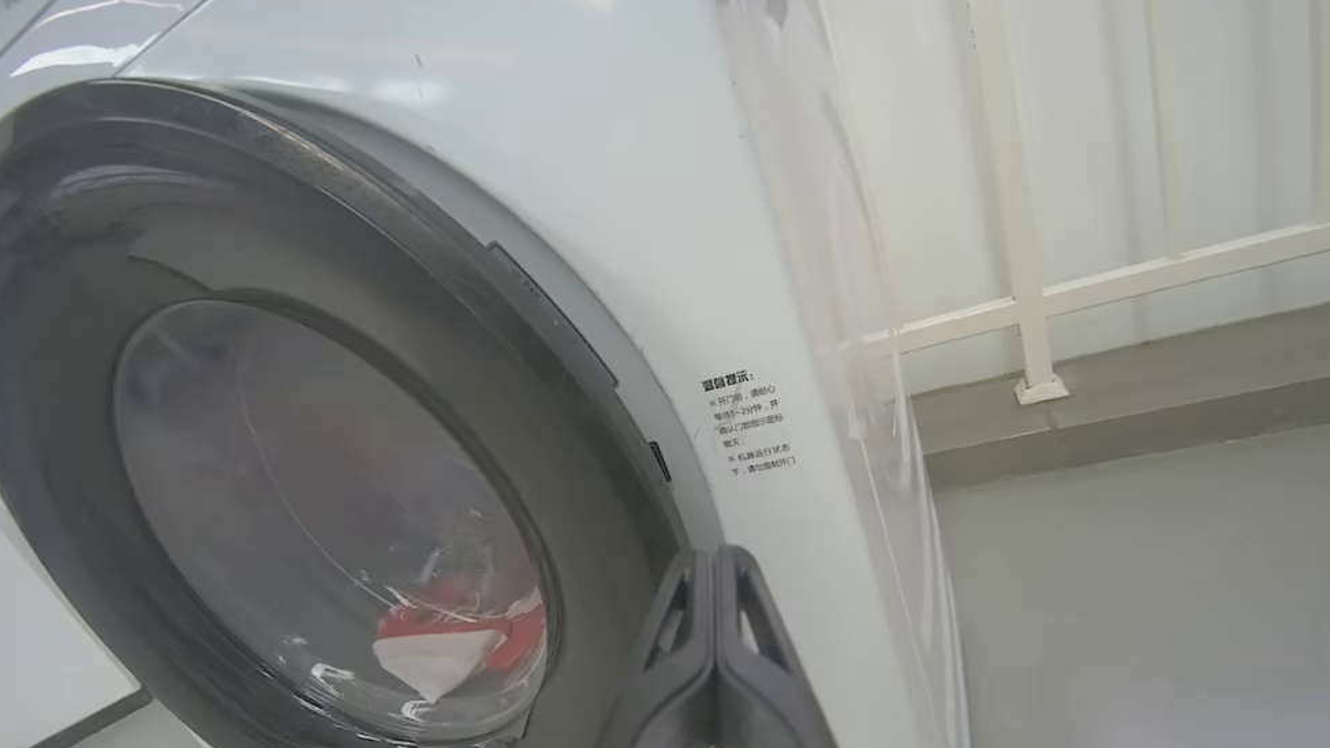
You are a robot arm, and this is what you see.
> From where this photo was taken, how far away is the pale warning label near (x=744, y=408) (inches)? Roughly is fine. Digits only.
10
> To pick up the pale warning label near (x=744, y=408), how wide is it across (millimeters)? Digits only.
29
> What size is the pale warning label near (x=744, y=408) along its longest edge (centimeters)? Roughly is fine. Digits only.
4
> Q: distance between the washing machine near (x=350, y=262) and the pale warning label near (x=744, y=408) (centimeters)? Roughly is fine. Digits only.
15
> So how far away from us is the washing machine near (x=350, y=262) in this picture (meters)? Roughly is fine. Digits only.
0.24
